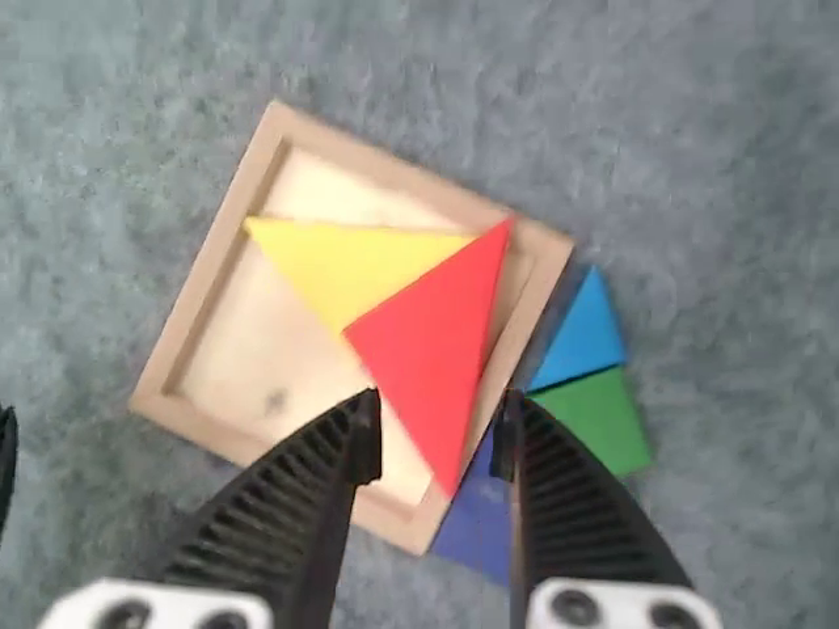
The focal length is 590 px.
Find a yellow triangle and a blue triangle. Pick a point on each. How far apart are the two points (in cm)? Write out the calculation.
Yellow triangle: at (345, 269), depth ≈ 22.4 cm
Blue triangle: at (586, 346), depth ≈ 21.0 cm
Difference across the image ≈ 9.1 cm
Depth difference = 22.4 − 21.0 = 1.4 cm
Distance = √(difference across the image² + depth difference²) = √(9.1² + 1.4²) = 9.2 cm
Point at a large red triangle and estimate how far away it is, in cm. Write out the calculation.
Position in the image: (421, 341)
Edge pixels: (345, 330), (481, 358)
Size in pixels = √((481 − 345)² + (358 − 330)²) = 139 px
Actual size ≈ 5.1 cm
Distance from the camera = focal length × actual size ÷ size in pixels = 590 × 5.1 ÷ 139 = 21.6 cm
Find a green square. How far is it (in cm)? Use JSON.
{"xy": [595, 406], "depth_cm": 20.8}
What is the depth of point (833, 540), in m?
0.208
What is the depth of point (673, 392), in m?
0.215
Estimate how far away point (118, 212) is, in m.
0.236
